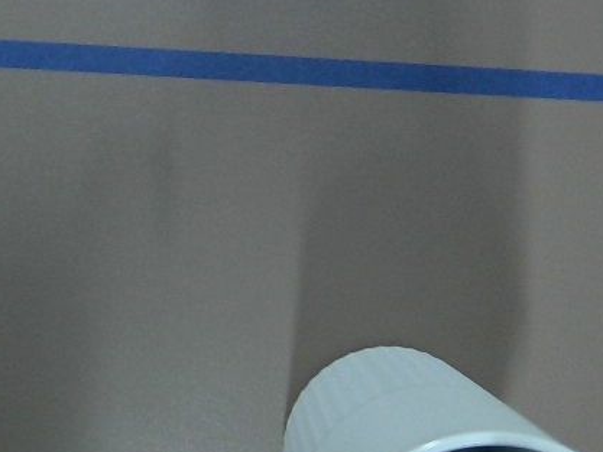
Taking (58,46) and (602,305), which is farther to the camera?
(602,305)

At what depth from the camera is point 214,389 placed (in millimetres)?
246

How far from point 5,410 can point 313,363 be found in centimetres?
11.4

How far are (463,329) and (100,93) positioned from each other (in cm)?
15.8

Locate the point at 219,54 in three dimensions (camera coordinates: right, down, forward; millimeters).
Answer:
(-30, -62, 237)

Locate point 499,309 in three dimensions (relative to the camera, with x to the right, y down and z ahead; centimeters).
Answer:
(7.2, 3.1, 25.5)

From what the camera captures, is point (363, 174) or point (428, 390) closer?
point (428, 390)

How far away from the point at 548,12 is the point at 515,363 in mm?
129

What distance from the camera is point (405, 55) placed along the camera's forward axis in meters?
0.244

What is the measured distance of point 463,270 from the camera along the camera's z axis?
0.252 metres

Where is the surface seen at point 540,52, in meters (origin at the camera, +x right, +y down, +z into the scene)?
(0.087, -0.063, 0.250)

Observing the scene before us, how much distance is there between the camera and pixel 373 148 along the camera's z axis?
24.6 centimetres

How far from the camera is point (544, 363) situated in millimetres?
258

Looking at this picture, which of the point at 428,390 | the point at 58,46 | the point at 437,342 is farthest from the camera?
the point at 437,342

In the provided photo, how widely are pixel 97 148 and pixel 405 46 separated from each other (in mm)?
117

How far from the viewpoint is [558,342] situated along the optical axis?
0.845 ft

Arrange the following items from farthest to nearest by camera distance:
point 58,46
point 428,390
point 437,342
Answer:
point 437,342 → point 58,46 → point 428,390

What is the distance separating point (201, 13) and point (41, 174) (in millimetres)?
82

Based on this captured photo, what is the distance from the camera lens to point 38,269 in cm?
23.6

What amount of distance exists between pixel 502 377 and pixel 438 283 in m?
0.042

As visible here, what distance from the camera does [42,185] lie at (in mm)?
234

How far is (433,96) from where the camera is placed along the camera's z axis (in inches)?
9.70

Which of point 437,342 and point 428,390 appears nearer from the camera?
point 428,390
